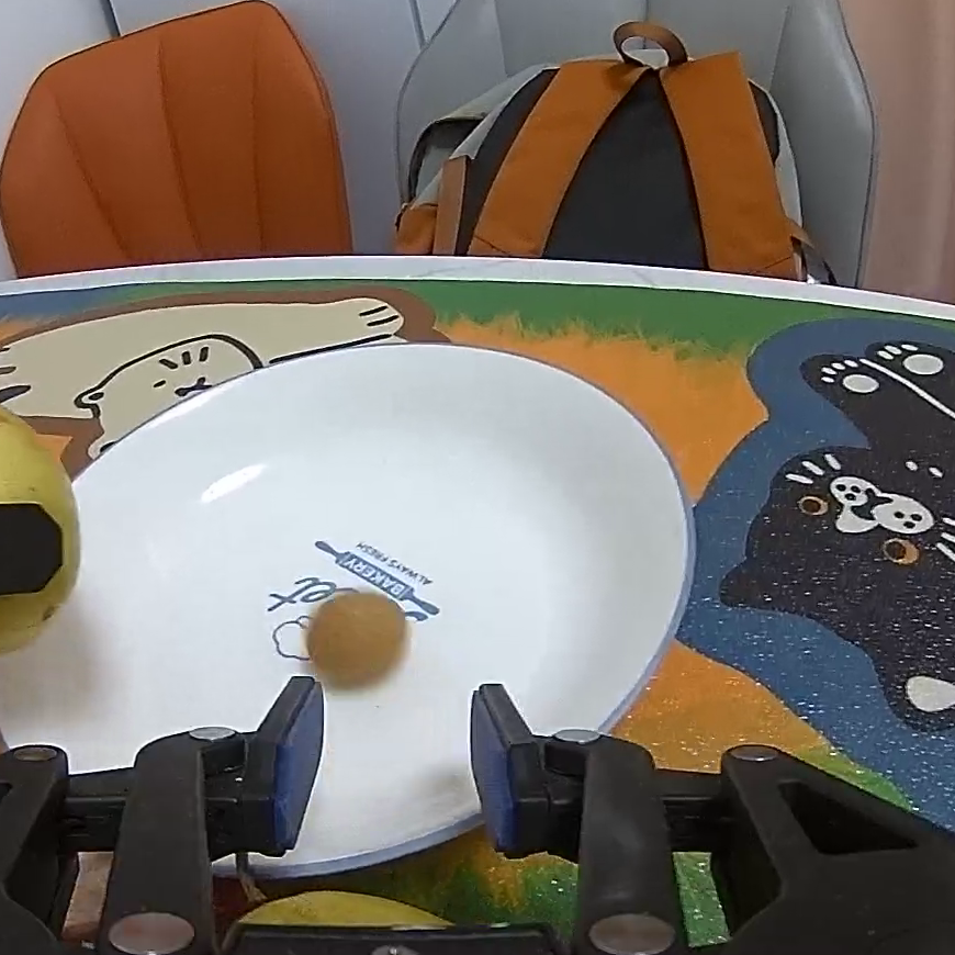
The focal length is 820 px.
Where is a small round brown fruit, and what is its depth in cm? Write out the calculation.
Position in the image: (355, 631)
Opposite edges: (306, 639), (406, 639)
Size in pixels = 406 - 306 = 100 px
Real size ~ 2.8 cm
Depth = focal length * real size / size in pixels = 820 * 2.8 / 100 = 23.0 cm
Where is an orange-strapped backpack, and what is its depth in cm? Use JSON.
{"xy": [635, 156], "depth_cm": 60.2}
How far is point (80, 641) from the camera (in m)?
0.238
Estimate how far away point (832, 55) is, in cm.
53.8
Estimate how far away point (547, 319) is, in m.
0.384
